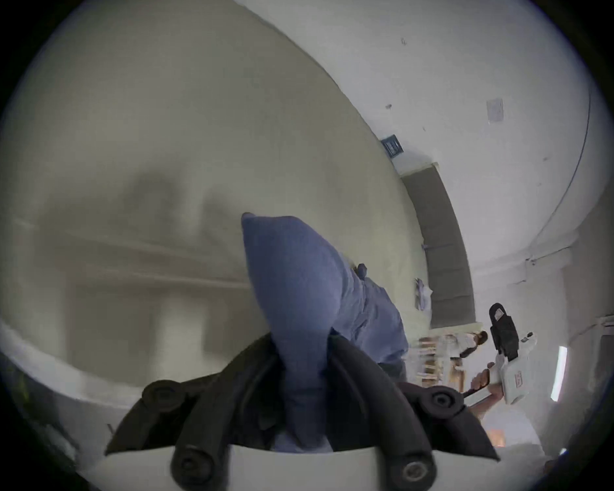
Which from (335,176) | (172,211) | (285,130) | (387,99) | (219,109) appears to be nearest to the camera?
(172,211)

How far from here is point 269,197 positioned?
213 millimetres

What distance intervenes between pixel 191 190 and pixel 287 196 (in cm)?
12.5

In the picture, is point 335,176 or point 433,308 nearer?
point 335,176

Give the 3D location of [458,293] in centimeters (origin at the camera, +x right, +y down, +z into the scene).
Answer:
(84.7, 26.8, 79.0)

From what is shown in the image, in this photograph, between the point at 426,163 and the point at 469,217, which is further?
the point at 469,217

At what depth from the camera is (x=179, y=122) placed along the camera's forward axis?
13.3 cm

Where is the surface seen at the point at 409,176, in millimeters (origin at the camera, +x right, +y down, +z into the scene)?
(795, -539, 1236)

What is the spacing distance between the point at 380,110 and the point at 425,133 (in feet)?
1.24

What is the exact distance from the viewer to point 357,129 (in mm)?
669

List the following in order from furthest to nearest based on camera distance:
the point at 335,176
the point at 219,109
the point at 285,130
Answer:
the point at 335,176 > the point at 285,130 > the point at 219,109

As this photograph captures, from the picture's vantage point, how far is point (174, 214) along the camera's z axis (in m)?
0.13

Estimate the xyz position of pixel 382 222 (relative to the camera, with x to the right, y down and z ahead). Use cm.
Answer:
(23.4, -7.2, 54.3)

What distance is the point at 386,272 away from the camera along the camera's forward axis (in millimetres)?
474

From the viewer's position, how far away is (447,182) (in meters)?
1.30

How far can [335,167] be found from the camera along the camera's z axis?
0.38 metres

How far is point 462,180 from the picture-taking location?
1.24 meters

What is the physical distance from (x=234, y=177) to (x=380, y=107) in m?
1.14

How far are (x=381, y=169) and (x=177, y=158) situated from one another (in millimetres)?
819

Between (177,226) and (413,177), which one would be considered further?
(413,177)

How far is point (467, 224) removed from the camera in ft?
5.41

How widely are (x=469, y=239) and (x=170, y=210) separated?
2489 mm

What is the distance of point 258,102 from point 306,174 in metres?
0.15
